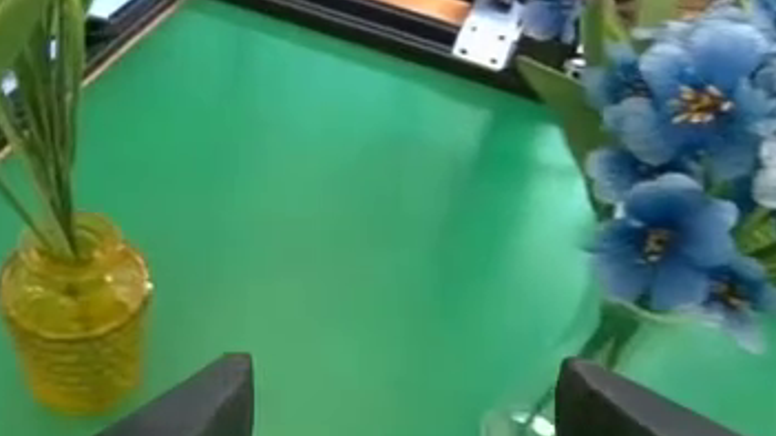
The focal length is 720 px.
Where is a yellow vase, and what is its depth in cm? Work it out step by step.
Position in the image: (71, 302)
Edges: (14, 342), (150, 290)
Size in pixels = √((150 − 14)² + (342 − 290)²) = 146 px
Physical size ≈ 6.8 cm
Depth = focal length × physical size / size in pixels = 720 × 6.8 / 146 = 33.5 cm
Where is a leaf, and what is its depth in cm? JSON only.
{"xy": [14, 3], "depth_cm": 17.7}
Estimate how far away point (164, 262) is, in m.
0.471
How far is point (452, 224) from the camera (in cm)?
55.1
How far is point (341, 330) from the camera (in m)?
0.458
